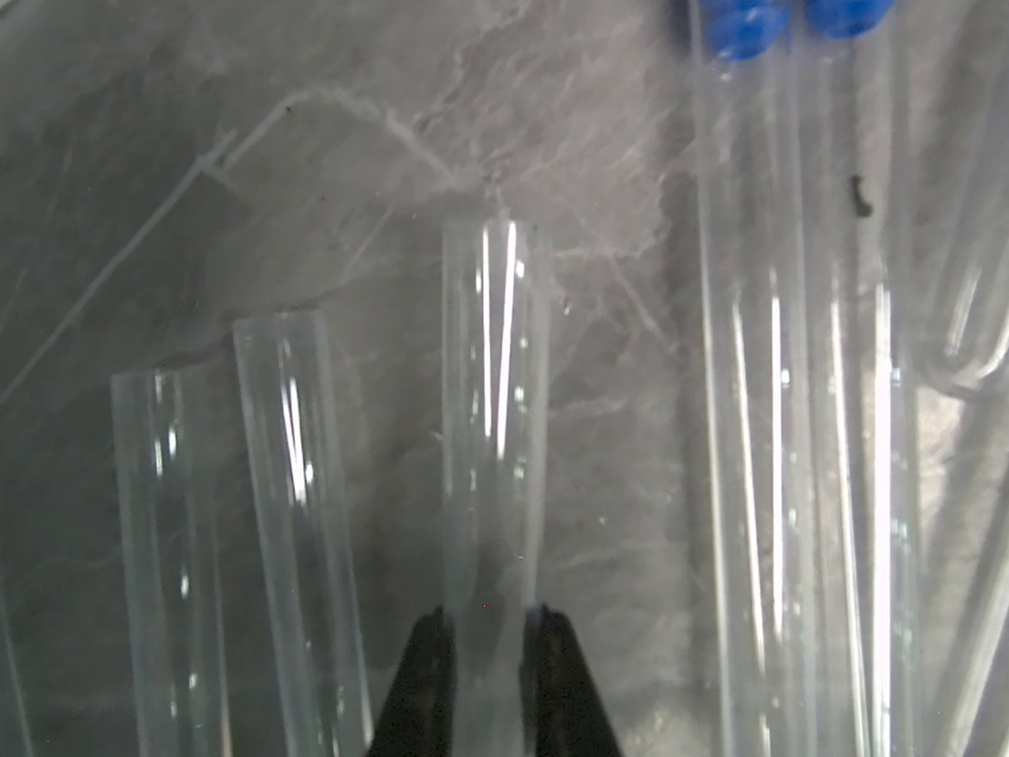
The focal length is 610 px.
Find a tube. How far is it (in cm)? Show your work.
Location: (280, 346)
Opposite edges: (267, 582), (353, 571)
Apparent span = √((353 - 267)² + (582 - 571)²) = 87 px
Real span ≈ 1.7 cm
Distance from the camera = focal length · real span / apparent span = 610 · 1.7 / 87 = 11.9 cm
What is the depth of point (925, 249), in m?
0.10
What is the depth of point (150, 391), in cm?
11.8
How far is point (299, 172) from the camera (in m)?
0.11
